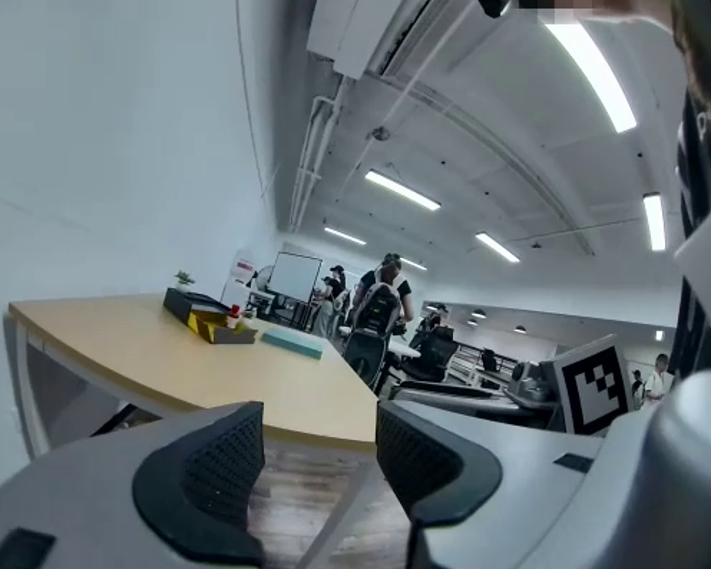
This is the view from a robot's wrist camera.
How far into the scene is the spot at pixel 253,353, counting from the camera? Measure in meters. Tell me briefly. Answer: 0.64 m.
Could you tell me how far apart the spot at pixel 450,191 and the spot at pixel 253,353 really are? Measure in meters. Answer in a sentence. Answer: I get 4.60 m.
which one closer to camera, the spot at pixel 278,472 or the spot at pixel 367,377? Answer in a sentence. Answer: The spot at pixel 278,472 is closer.
